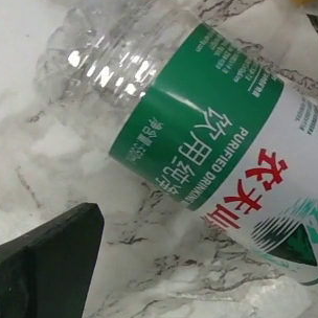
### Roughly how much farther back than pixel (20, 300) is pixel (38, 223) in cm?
around 10.6 centimeters

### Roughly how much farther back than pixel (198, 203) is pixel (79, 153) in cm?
around 5.9 centimeters

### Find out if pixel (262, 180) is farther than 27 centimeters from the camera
nope

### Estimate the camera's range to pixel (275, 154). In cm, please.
around 14.1 centimeters

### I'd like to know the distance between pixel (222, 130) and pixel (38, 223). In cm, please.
around 10.7 centimeters

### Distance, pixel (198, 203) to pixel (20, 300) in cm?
around 6.6 centimeters

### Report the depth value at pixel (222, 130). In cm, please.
around 14.0 centimeters

